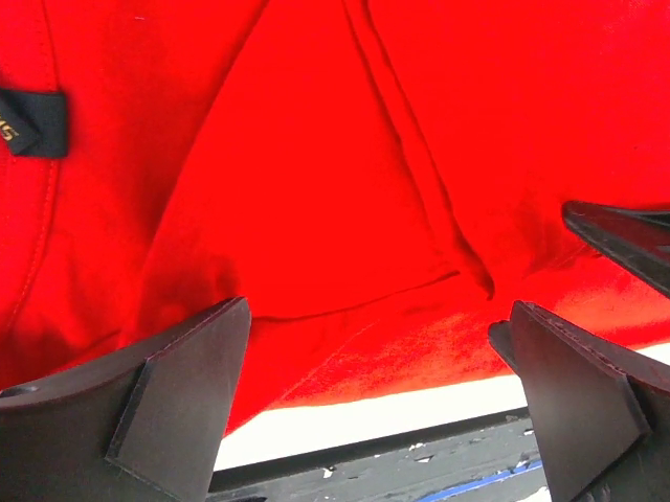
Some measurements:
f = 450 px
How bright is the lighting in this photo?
The lighting is bright, and the colours look very vivid.
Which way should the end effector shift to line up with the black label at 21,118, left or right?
Left.
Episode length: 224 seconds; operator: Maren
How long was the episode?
224 seconds
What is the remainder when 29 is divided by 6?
The remainder is 5.
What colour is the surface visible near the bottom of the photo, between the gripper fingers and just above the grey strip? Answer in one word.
White
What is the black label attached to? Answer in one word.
Fabric
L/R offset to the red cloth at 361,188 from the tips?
Left 0.5 cm.
